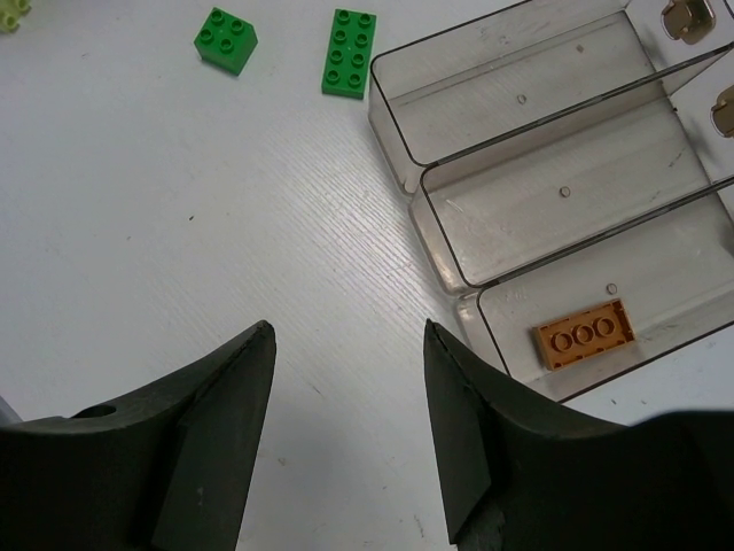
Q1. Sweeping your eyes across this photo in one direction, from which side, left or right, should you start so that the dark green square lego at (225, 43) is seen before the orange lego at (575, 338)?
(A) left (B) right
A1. A

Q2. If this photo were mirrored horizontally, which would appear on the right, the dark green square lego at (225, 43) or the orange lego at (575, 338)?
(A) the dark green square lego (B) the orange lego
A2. A

